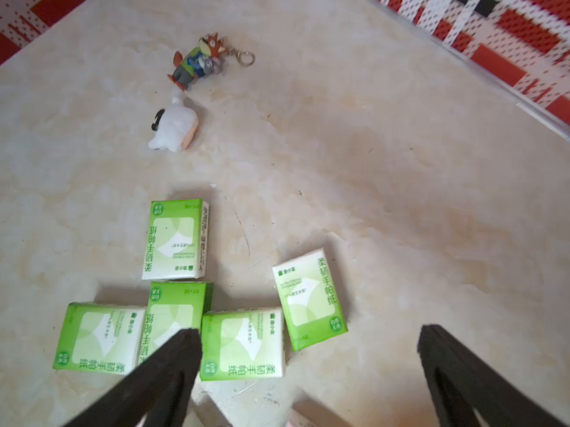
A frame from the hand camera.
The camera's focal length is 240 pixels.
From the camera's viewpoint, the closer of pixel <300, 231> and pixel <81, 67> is pixel <300, 231>.
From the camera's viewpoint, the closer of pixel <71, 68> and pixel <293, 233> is pixel <293, 233>.
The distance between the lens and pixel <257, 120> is 30 cm.
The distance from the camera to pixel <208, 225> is 27 cm.
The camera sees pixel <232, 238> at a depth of 27 cm.
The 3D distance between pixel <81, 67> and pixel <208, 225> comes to 27 cm.
